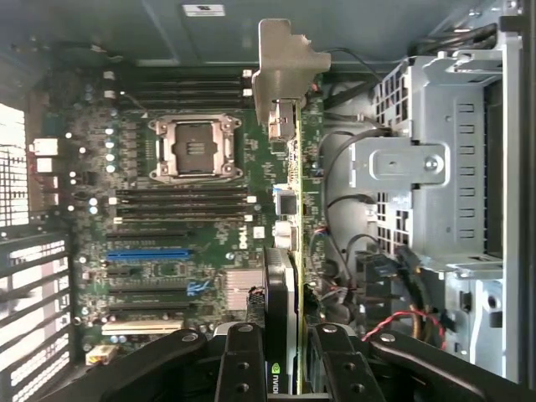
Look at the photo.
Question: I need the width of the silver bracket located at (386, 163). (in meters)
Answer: 0.047

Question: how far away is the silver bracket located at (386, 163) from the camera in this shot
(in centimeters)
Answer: 29.3

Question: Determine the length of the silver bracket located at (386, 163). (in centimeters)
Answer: 8.5

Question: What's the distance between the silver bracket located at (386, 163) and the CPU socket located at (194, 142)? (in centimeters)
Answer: 20.2

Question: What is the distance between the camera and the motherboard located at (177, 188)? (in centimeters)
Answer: 36.4

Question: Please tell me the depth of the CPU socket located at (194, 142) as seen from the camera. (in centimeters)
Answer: 36.4

